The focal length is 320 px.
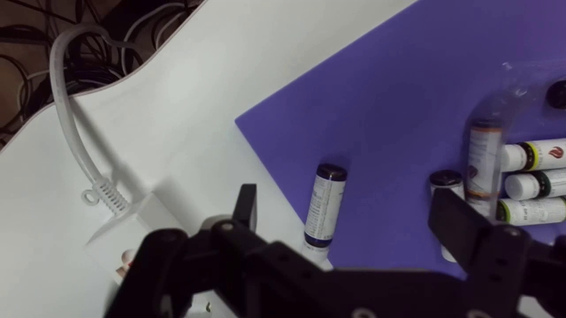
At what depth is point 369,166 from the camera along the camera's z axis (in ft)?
0.88

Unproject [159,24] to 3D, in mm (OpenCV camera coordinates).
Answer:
(-359, -391, 929)

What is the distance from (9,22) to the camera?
897mm

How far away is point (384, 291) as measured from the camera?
8.7 centimetres

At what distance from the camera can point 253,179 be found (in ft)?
0.86

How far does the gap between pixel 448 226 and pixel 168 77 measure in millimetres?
202

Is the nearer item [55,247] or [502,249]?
[502,249]

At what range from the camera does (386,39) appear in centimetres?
24.1

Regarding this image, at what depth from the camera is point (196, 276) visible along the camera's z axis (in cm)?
11.3

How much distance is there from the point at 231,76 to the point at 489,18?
0.647ft

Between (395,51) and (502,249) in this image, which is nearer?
(502,249)

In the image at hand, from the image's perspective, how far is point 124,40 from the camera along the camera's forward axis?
918 mm

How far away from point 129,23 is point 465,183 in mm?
959

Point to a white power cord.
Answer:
[64, 110]

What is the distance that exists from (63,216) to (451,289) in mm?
275

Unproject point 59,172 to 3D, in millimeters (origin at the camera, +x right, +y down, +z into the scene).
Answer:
(-171, 9, 245)

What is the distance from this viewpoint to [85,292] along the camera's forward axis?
0.902ft

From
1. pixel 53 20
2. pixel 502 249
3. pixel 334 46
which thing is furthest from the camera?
pixel 53 20
